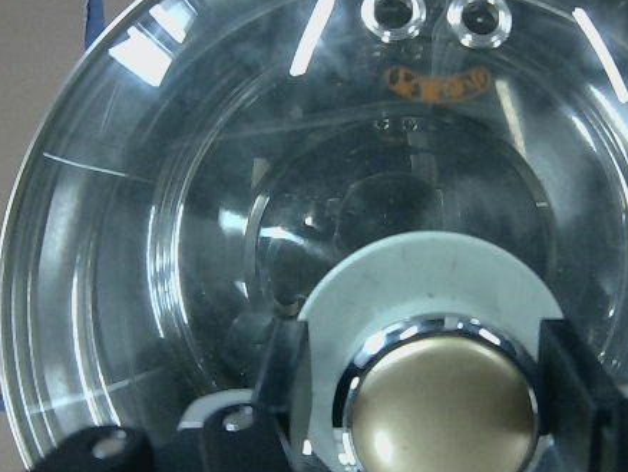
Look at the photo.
Compute the norm of the vector from the spot at (319, 148) to the spot at (466, 419).
1. 127.7 centimeters
2. 32.9 centimeters
3. 64.9 centimeters
4. 16.7 centimeters
4
Report the depth value at the spot at (42, 297).
1. 35.5 centimeters
2. 20.0 centimeters
2
What distance separates the spot at (144, 49) from the camera?
1. 18.6 centimeters
2. 27.2 centimeters
3. 12.7 centimeters
1
If I'm looking through this camera, how far away is the spot at (197, 78)?
1. 19.4 centimeters
2. 40.6 centimeters
1
